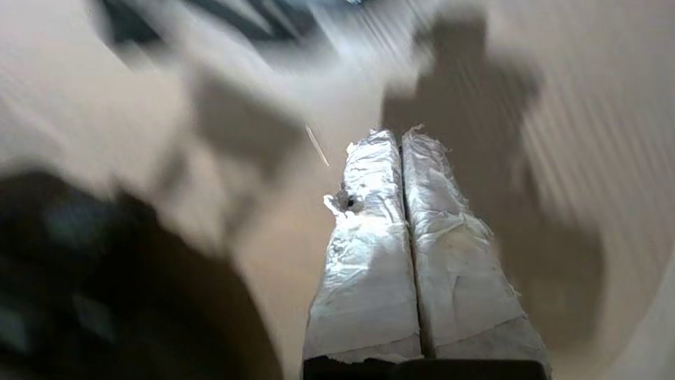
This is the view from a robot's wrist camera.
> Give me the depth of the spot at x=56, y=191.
55.8 centimeters from the camera.
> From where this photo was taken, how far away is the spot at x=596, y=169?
Roughly 48.0 centimeters.
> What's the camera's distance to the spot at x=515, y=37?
Estimated at 44.3 centimeters.
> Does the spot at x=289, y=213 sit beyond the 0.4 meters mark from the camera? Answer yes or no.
yes
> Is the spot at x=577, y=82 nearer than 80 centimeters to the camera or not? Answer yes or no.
yes
